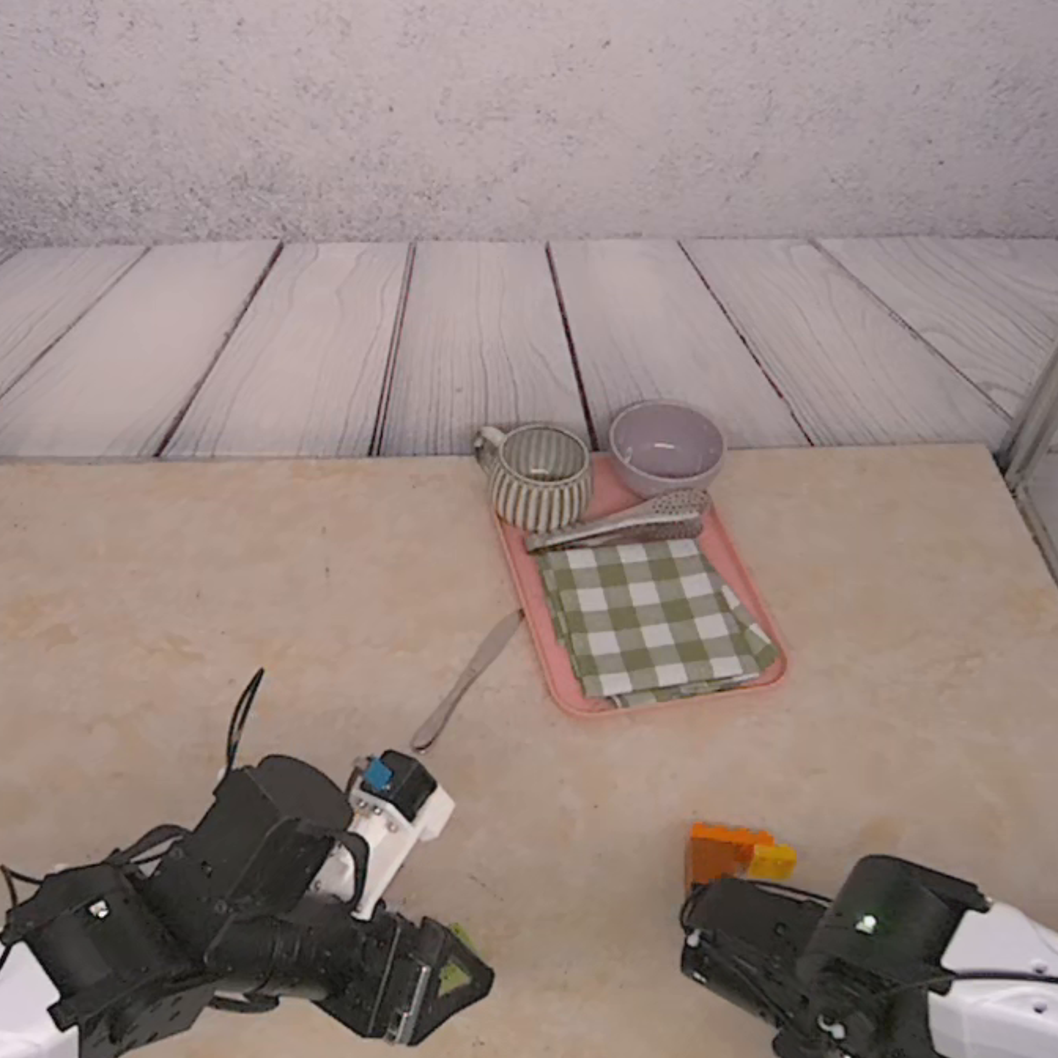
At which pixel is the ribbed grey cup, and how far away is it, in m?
(540, 476), 1.129 m
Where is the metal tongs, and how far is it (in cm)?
(651, 520), 112.6 cm
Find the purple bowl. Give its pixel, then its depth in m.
(660, 449), 1.205 m
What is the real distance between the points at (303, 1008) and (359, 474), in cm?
55.0
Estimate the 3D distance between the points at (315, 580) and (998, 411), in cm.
72.8
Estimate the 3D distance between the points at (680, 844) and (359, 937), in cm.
39.0
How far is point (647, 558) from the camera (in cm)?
113.0
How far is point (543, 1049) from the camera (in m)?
0.855
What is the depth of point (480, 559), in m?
1.153
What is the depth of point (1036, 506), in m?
1.259
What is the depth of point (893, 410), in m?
1.233
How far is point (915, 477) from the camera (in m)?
1.235
